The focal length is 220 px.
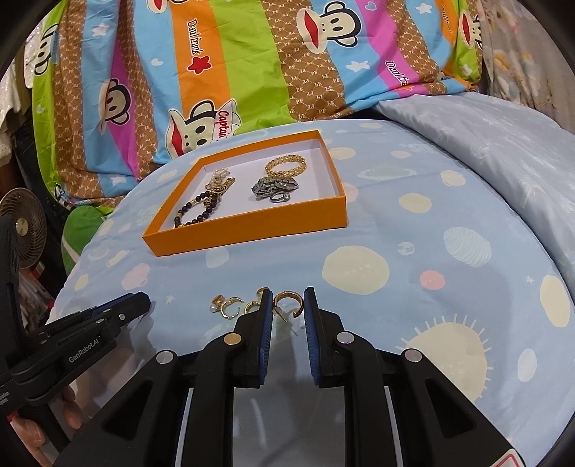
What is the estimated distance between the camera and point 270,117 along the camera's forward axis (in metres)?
0.468

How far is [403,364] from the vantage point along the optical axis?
5.9cm

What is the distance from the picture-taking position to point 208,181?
1.086 ft

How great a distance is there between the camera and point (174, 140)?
48.8cm

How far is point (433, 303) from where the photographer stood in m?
0.120

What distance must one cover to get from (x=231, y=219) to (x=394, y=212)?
5.78 inches

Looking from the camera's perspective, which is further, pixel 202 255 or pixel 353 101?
pixel 353 101

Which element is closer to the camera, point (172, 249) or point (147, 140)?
point (172, 249)

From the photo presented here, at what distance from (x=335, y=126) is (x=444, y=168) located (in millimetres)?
254

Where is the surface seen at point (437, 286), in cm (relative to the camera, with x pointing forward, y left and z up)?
(12.7, -10.3, -3.1)

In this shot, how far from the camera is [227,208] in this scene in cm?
25.7

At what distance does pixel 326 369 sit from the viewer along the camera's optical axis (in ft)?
0.203

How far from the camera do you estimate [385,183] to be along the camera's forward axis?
0.227 m

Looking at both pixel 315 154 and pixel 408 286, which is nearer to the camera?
pixel 408 286

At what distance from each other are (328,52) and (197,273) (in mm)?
633

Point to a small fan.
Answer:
(21, 223)

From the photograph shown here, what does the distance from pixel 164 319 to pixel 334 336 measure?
14.9cm

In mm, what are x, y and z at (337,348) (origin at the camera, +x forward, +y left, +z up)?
(71, -17, -37)
